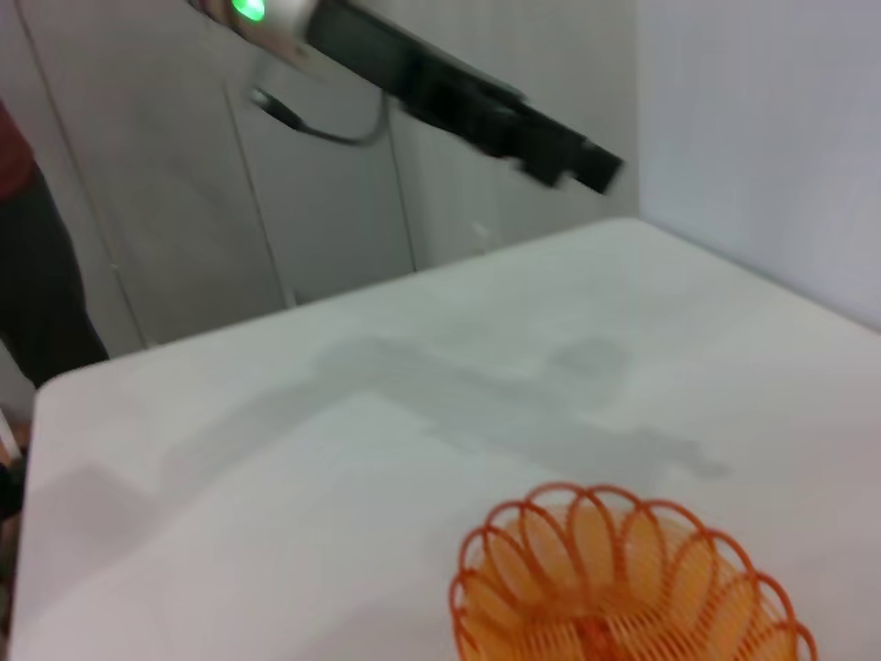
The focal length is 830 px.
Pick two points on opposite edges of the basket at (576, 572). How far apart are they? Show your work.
Real size ≈ 13.2 cm
Edges: (459, 572), (760, 572)
Size in the image = 760 − 459 = 301 px
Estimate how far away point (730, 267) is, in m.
0.756
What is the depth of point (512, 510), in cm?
43.4
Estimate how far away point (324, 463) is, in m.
0.569
